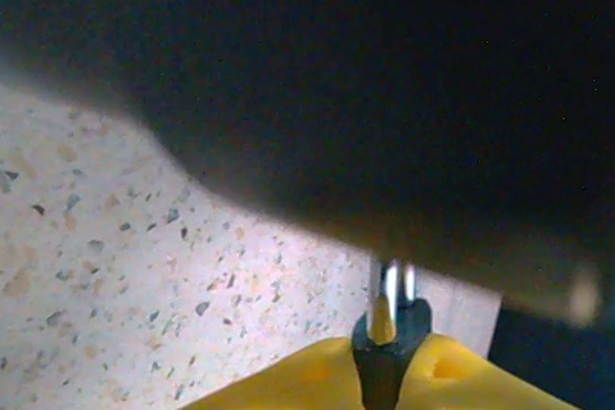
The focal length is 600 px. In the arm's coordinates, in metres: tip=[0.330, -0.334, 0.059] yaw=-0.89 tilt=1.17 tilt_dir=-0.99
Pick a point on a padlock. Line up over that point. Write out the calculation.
Padlock: at (381, 401)
Spot straight below the gripper: (147, 287)
Gap right in the picture ≈ -0.009 m (as if seen from straight overhead; perspective puts the point's pixel right of the landing spot)
Gap up in the picture ≈ 0.007 m (as if seen from straight overhead; perspective puts the point's pixel below the landing spot)
Picture right, in the arm's axes = (cos(yaw), sin(yaw)) = (cos(-0.89), sin(-0.89)) = (0.629, -0.777)
Picture up, in the arm's axes = (-sin(yaw), cos(yaw)) = (0.777, 0.629)
Move = gap right · picture right + gap up · picture up = -0.009 · (0.629, -0.777) + 0.007 · (0.777, 0.629) = (0.000, 0.011) m
Target = tip + move = (0.330, -0.334) + (0.000, 0.011) = (0.330, -0.323) m
Length of the move = √(0.000² + 0.011²) = 0.011 m
Lined up already (within 0.02 m)? 0.011 < 0.02, so yes
